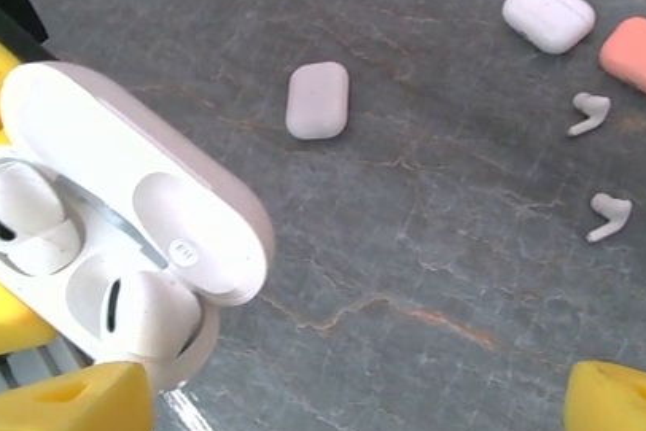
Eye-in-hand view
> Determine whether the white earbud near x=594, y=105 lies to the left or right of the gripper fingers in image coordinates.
right
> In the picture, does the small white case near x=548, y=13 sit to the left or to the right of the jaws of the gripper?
right
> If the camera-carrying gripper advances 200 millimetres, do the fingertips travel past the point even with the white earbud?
no
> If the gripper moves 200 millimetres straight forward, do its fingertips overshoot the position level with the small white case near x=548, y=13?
no
